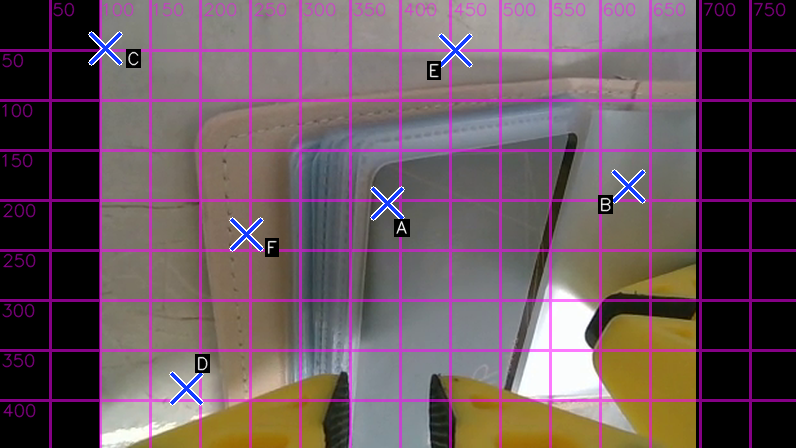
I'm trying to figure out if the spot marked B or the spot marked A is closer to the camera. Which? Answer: The spot marked A
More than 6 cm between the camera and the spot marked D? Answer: Yes
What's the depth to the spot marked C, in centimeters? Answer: Approximately 6 cm
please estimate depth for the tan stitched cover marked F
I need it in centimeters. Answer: Approximately 9 cm
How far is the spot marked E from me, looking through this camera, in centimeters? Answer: Approximately 10 cm
